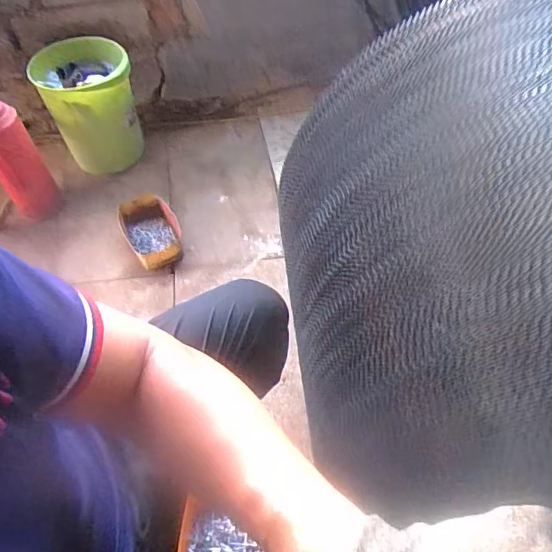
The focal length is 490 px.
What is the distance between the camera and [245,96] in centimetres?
149.2

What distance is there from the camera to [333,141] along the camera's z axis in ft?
1.885

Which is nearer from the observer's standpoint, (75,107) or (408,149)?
(408,149)

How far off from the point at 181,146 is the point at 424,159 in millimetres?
1030

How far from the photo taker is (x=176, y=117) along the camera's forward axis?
148.4cm

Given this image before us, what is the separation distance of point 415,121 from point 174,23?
1.026 meters

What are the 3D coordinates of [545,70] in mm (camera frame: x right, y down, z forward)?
(242, -184, 444)

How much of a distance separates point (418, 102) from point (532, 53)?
0.108 meters

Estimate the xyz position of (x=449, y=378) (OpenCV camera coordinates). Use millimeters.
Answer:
(130, 77, 371)

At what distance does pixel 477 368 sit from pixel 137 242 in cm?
96.4

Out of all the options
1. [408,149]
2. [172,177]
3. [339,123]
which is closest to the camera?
[408,149]

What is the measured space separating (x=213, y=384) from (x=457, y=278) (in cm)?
21.1

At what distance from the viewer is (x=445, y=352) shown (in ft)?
1.249

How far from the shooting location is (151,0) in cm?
121.9

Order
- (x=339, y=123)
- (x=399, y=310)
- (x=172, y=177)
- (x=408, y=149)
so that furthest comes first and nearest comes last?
(x=172, y=177)
(x=339, y=123)
(x=408, y=149)
(x=399, y=310)

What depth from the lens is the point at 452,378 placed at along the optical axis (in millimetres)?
369

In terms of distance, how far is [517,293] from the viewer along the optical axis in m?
0.360

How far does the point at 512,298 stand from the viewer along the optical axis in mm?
361

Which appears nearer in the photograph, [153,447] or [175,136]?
[153,447]

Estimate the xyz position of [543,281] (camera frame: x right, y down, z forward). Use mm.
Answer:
(190, 4, 352)

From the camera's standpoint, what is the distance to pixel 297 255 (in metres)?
0.617

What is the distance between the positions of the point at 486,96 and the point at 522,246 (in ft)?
0.542

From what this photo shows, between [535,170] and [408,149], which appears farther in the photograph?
[408,149]
